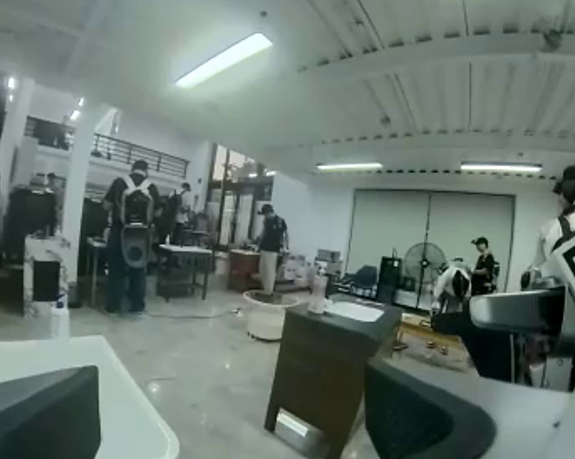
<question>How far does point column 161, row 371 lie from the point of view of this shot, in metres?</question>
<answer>1.524 m</answer>
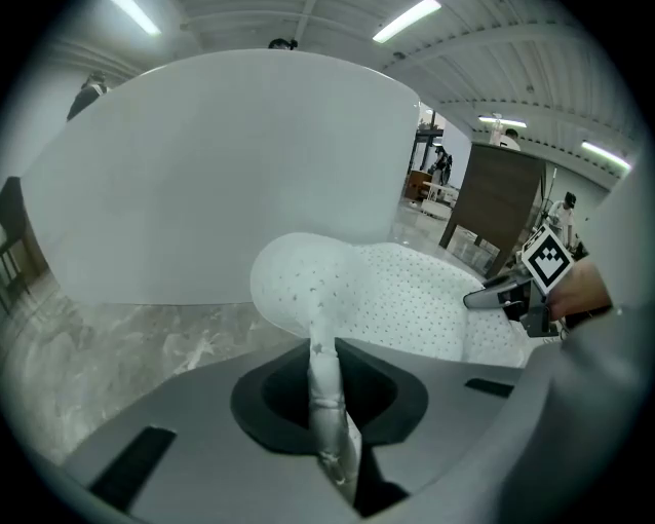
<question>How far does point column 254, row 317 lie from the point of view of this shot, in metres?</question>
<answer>0.367 m</answer>
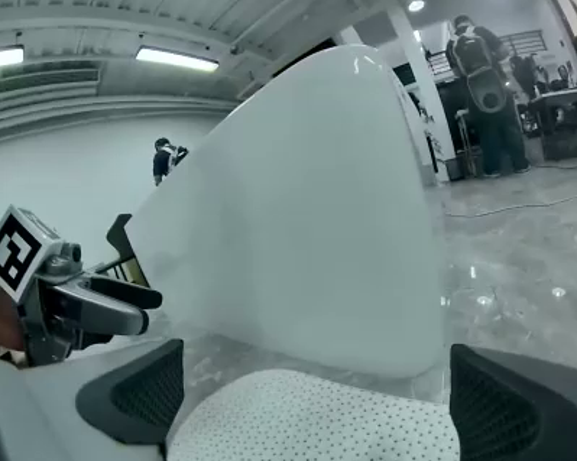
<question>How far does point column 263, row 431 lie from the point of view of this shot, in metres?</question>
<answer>0.325 m</answer>
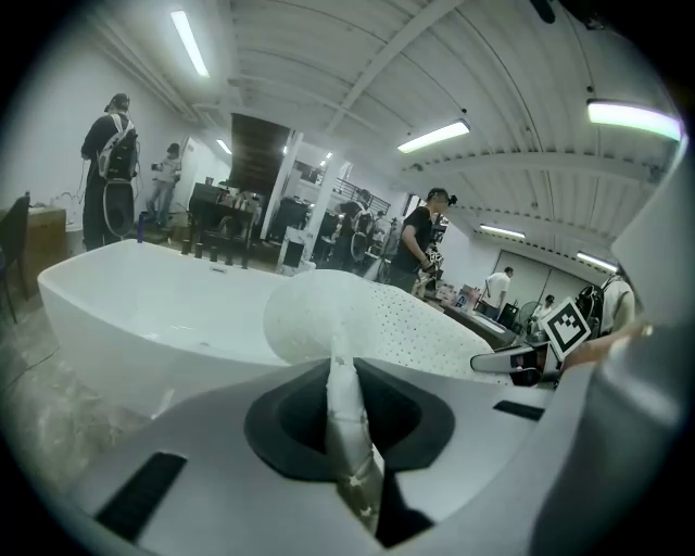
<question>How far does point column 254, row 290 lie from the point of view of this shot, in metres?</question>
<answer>0.760 m</answer>
